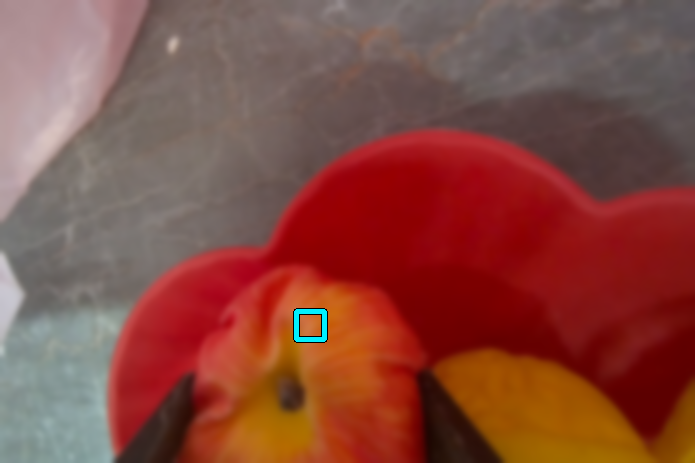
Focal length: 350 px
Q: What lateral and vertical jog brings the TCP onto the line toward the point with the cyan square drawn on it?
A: right by 3 millimeters; up by 26 millimeters
